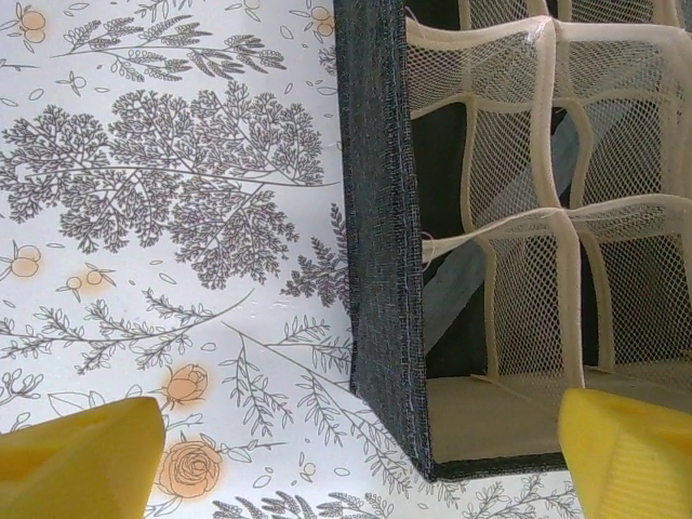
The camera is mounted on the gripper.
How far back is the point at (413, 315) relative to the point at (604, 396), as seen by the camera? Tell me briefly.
38 mm more distance.

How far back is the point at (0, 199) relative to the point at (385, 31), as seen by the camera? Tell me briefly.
61 mm more distance.

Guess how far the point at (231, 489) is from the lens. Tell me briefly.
The depth is 202 mm.

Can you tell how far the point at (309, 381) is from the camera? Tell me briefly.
That's 214 mm.

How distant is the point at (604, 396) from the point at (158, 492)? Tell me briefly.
About 198 mm.

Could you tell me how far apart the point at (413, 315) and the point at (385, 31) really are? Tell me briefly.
Straight line: 91 mm.

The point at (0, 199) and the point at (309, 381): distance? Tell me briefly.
Around 171 mm, point to point.

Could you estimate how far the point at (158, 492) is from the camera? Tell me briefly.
Roughly 196 mm from the viewpoint.

